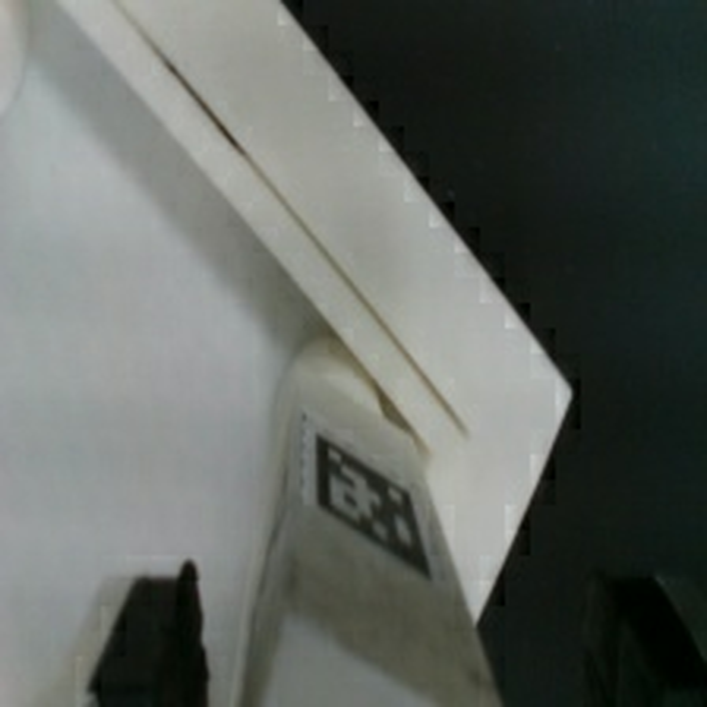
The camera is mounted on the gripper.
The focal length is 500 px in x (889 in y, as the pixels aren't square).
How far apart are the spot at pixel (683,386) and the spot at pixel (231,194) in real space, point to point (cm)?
approx. 15.0 cm
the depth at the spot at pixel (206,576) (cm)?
approx. 15.6 cm
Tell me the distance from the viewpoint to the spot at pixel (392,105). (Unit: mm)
approx. 149 mm
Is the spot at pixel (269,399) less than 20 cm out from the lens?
yes
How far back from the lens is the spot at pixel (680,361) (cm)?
approx. 16.7 cm
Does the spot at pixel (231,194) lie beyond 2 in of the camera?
yes
